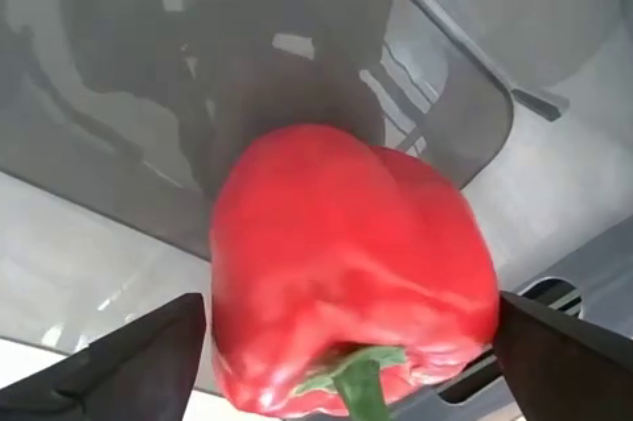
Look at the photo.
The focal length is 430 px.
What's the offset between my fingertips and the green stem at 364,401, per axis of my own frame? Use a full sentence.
Along the gripper's own axes, the green stem at 364,401 is offset from the fingertips by 0.2 centimetres to the right, 1.2 centimetres down and 2.0 centimetres back.
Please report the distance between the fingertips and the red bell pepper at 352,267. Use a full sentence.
The Euclidean distance from the gripper fingertips to the red bell pepper at 352,267 is 2.3 centimetres.
